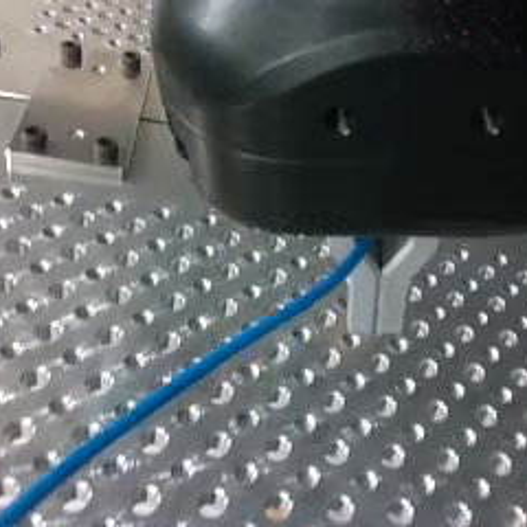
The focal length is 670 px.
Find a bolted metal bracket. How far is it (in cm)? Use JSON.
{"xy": [73, 139], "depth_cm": 30.4}
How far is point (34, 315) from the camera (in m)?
0.238
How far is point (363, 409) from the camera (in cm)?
24.2
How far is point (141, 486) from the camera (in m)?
0.203
